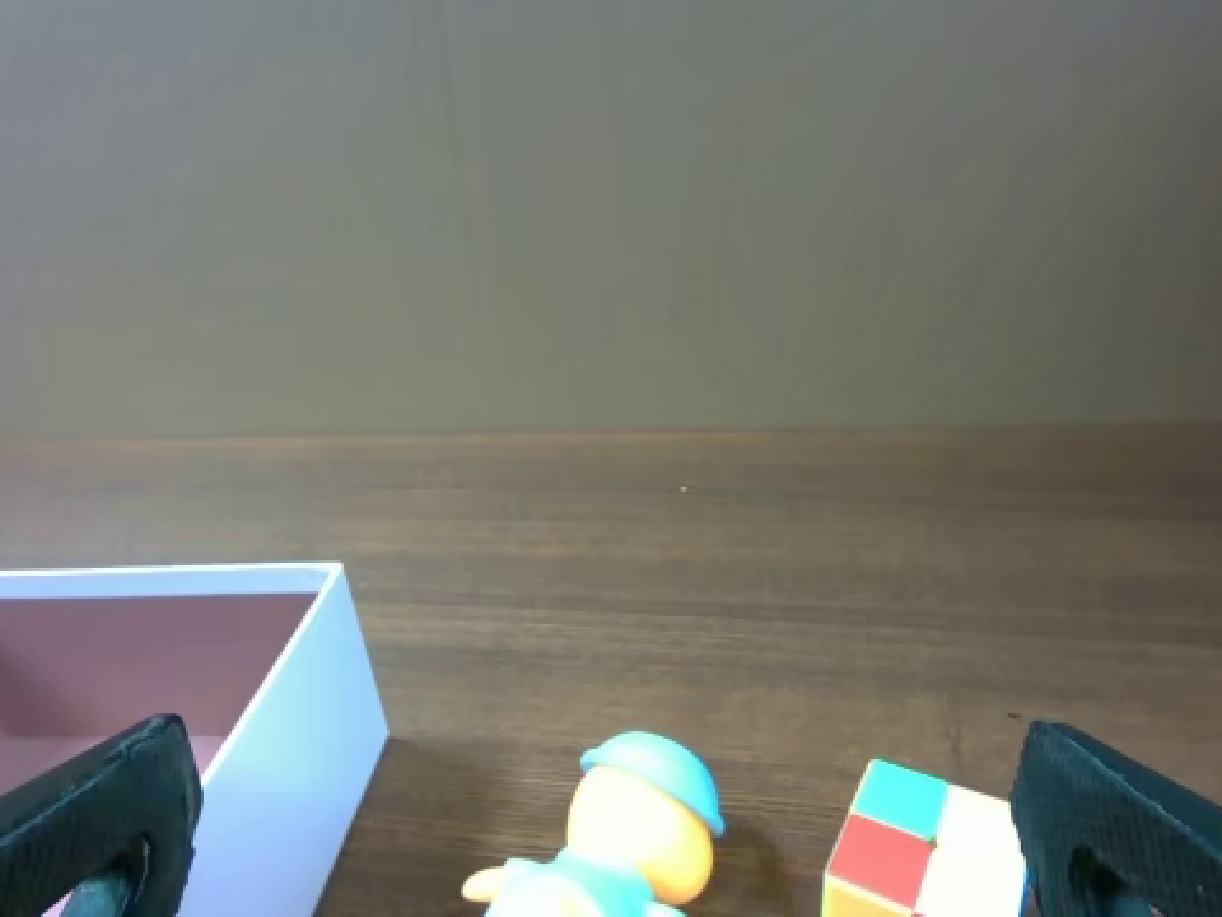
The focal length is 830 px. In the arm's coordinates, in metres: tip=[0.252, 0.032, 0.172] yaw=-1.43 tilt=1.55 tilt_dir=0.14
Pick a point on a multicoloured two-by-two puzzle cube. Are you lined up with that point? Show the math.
Multicoloured two-by-two puzzle cube: at (930, 854)
Going straight down, the gripper lands: below the picture
Offset right in the picture ≈ 0.080 m
Offset up in the picture ≈ 0.093 m
Picture right, in the arm's axes = (cos(yaw), sin(yaw)) = (cos(-1.43), sin(-1.43)) = (0.140, -0.990)
Picture up, in the arm's axes = (-sin(yaw), cos(yaw)) = (0.990, 0.140)
Move = offset right * picture right + offset up * picture up = 0.080 * (0.140, -0.990) + 0.093 * (0.990, 0.140) = (0.103, -0.066) m
Goal = tip + move = (0.252, 0.032) + (0.103, -0.066) = (0.355, -0.034) m
Distance to move = sqrt(0.103^2 + (-0.066)^2) = 0.122 m
Lined up (within 0.02 m)? 0.122 >= 0.02, so no
